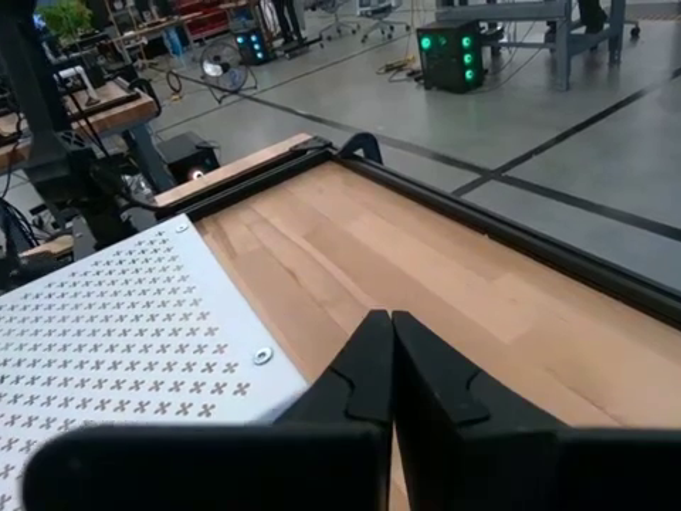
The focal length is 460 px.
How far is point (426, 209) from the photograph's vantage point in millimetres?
582

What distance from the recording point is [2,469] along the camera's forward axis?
186 mm

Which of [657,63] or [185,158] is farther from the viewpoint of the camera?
[657,63]

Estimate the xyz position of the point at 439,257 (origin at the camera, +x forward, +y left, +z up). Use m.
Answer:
(0.495, -0.106, -0.002)

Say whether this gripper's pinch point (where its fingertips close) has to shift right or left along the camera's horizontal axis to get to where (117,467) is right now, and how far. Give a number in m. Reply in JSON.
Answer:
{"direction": "left", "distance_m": 0.030}

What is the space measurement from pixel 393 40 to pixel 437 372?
5.685 meters

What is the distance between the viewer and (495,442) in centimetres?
5.2

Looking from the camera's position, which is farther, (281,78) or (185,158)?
(281,78)

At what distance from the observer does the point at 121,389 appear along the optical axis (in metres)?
0.208

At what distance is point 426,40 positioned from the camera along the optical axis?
140.92 inches

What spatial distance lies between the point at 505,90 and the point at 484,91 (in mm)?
154

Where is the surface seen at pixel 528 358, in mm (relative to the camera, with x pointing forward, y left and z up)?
(359, -148, -81)

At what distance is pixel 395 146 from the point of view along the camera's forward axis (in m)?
2.946

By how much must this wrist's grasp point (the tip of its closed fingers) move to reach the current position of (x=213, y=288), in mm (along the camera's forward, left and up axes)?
(150, 83, -1)

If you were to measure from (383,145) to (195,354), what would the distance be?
292.5 cm

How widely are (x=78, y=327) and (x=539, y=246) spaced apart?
391mm

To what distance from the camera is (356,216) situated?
0.612 m

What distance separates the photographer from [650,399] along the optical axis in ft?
1.004

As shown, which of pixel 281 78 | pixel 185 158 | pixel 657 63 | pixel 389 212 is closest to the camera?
pixel 389 212

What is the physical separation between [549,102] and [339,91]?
1.988 metres

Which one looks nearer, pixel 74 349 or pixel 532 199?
pixel 74 349

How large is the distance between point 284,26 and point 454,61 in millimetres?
2988

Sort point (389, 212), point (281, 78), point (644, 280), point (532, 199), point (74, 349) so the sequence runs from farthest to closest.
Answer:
point (281, 78) → point (532, 199) → point (389, 212) → point (644, 280) → point (74, 349)

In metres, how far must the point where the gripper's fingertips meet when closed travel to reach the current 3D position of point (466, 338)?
0.302

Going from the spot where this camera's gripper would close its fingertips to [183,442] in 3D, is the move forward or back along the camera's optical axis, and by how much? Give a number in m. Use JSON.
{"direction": "back", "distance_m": 0.074}

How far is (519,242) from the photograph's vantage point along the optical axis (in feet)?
1.522

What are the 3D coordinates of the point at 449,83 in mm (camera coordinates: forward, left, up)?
(3596, -857, 1359)
